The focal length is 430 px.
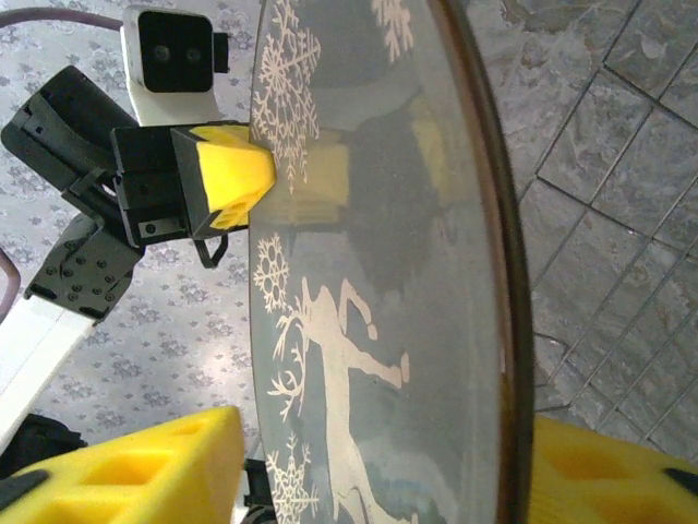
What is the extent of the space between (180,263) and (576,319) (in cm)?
58.6

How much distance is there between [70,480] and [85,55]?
2.132ft

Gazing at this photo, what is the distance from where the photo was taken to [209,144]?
20.4 centimetres

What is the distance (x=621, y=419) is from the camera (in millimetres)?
311

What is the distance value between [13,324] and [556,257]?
45.7 centimetres

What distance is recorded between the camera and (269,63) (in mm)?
169

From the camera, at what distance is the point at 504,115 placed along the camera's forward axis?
0.504 meters

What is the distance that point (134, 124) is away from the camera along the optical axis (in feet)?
0.982

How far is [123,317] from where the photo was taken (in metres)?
0.709

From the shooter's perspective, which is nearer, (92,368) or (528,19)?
(528,19)

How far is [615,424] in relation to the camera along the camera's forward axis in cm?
31.3

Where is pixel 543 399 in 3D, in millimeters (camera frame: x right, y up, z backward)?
(167, -118, -366)

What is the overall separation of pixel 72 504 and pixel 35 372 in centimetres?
36.6

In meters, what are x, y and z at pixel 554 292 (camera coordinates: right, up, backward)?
(0.185, -0.027, -0.385)

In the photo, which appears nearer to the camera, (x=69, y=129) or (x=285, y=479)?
(x=285, y=479)

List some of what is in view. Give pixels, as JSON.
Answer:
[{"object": "deer plate", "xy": [371, 273]}]

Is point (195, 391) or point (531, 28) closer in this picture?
point (531, 28)

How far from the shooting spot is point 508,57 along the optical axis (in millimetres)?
521
